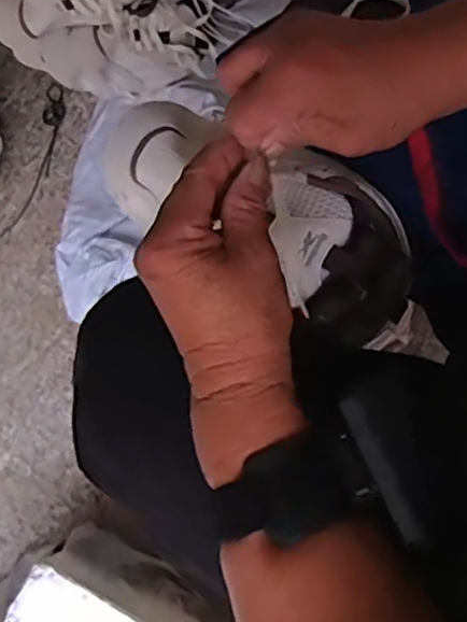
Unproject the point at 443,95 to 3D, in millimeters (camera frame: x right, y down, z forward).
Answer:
(98, -100, 297)

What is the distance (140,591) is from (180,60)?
620mm

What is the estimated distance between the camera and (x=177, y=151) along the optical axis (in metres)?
0.448

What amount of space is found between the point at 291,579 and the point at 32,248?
75.7 centimetres

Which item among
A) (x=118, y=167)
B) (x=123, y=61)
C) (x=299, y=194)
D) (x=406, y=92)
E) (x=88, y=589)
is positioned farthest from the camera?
(x=123, y=61)

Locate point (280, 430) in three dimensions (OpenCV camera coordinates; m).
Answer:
(0.021, 0.050, 0.303)

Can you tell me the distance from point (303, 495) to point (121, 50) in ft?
2.275

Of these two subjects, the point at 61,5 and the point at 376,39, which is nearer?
the point at 376,39

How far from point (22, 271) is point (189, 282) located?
69.5 centimetres

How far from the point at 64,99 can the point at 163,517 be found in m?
0.689

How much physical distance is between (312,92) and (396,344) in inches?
13.71

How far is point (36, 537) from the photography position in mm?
881

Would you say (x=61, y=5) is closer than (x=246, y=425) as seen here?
No

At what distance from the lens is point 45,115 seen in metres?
0.971

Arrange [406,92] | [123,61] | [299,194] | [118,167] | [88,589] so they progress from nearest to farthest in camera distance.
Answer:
1. [406,92]
2. [299,194]
3. [118,167]
4. [88,589]
5. [123,61]

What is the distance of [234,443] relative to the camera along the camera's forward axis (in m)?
0.305

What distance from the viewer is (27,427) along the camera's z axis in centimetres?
90.7

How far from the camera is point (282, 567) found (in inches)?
11.05

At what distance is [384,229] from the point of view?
1.377ft

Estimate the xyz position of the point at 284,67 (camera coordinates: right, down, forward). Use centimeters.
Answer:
(2.3, -11.0, 28.9)

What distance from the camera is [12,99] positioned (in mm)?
987

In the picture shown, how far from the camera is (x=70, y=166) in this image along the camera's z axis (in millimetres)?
958

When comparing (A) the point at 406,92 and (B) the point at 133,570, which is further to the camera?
(B) the point at 133,570
